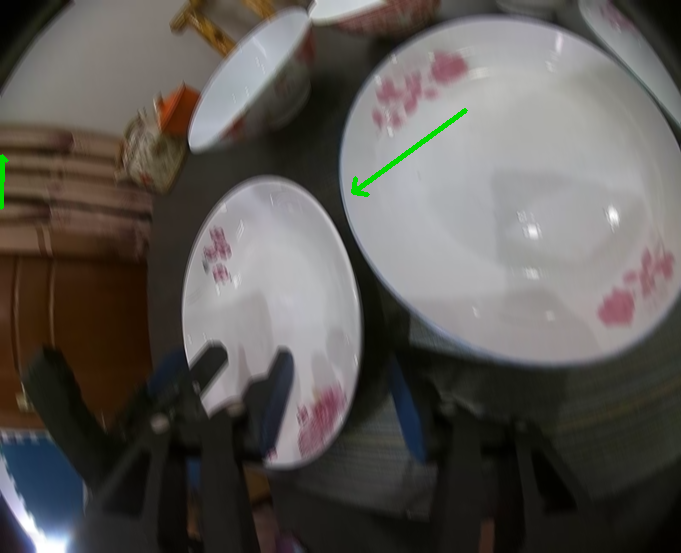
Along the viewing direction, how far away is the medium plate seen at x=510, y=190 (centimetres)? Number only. 9.5
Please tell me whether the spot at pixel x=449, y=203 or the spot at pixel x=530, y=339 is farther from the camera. spot at pixel x=449, y=203
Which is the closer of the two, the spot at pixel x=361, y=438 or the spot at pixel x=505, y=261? spot at pixel x=505, y=261
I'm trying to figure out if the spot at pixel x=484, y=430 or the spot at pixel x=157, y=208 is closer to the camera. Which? spot at pixel x=484, y=430
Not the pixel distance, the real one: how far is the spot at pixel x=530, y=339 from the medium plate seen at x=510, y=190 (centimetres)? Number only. 6.6
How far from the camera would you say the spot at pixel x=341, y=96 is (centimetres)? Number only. 15.8
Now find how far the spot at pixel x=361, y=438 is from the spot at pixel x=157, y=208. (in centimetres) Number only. 51.2
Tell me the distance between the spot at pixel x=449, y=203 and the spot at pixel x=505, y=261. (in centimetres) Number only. 3.7
